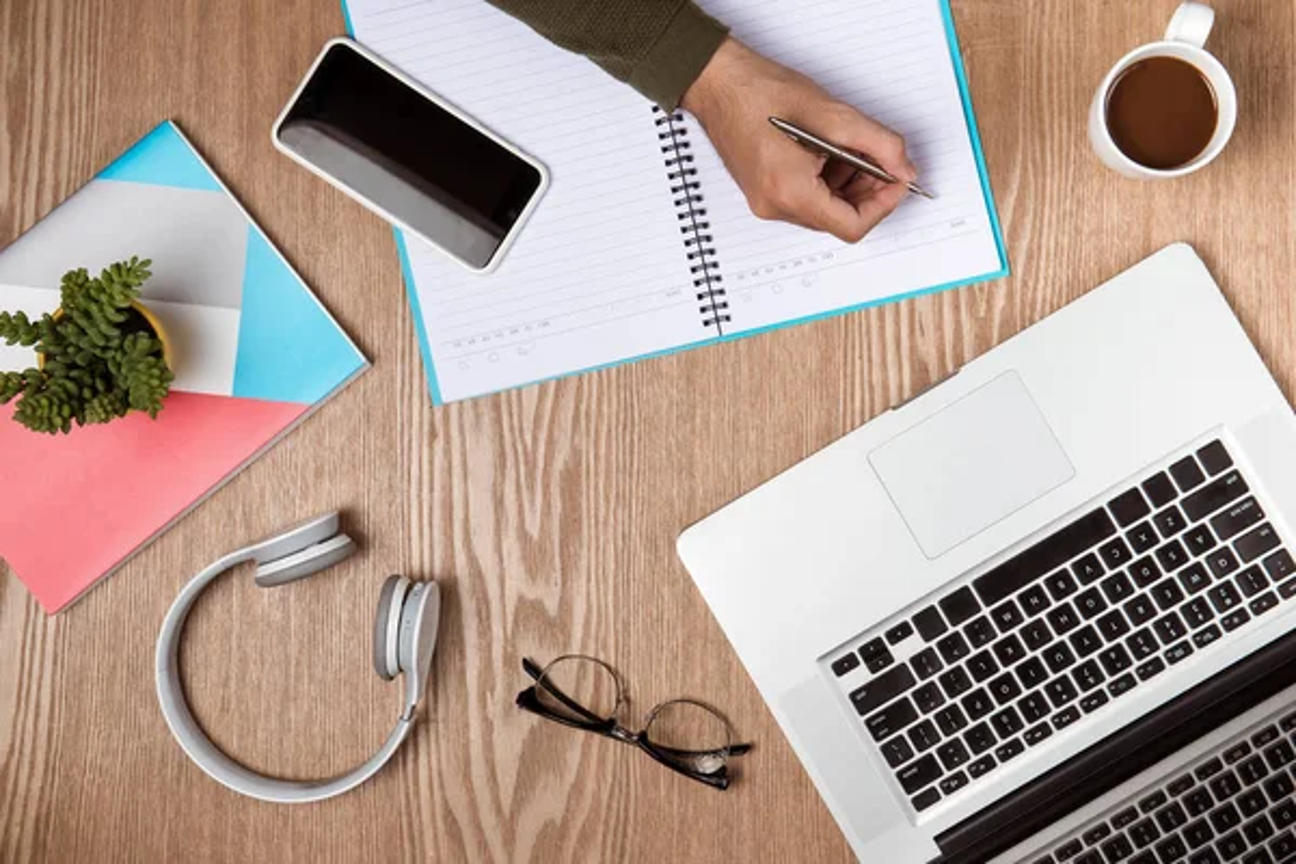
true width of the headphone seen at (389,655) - 18 cm
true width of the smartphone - 8 cm
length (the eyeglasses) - 14 cm
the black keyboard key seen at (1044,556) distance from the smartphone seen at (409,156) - 45 cm
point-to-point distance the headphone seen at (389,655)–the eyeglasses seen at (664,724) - 17 cm
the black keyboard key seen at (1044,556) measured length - 9 cm
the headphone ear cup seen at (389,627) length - 6 cm
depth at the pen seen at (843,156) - 91 cm
